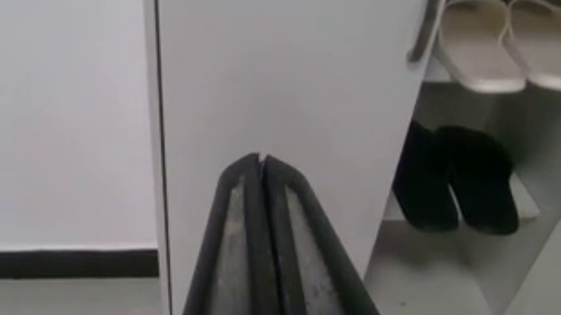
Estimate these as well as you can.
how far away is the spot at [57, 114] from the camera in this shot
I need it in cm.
About 80.5 centimetres.
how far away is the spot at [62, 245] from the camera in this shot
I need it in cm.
About 96.0 centimetres.
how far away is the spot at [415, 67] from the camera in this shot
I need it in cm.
About 52.9 centimetres.
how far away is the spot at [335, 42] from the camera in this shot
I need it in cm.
About 49.9 centimetres.
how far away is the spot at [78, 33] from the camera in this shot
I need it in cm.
About 73.7 centimetres.
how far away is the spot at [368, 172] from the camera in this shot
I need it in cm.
About 59.7 centimetres.
